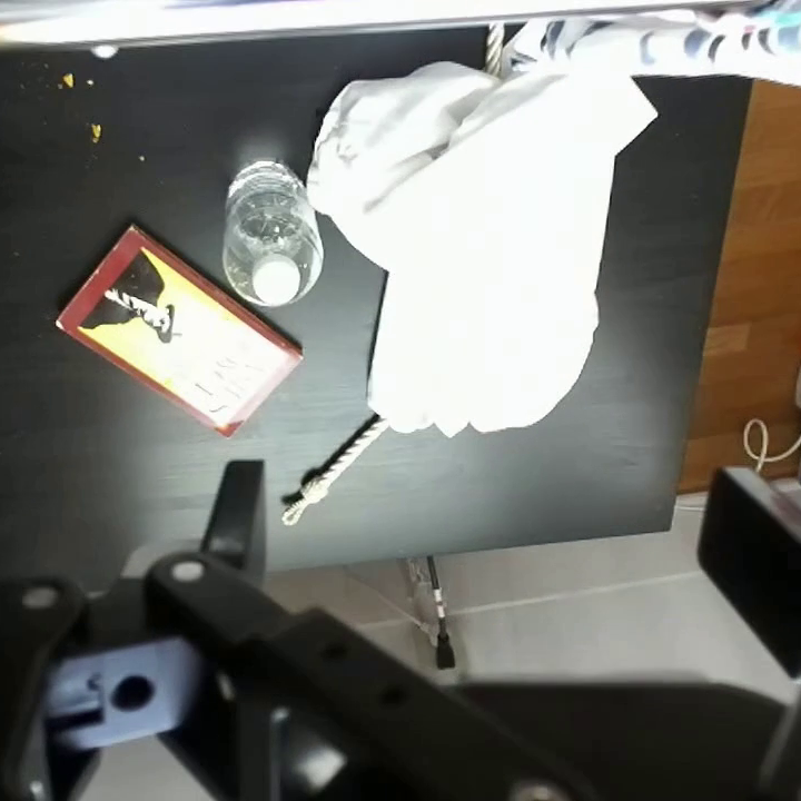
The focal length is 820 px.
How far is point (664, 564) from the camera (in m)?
1.284
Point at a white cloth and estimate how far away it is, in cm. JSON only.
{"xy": [461, 170], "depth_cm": 60.4}
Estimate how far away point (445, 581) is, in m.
1.287
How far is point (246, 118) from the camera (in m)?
0.624
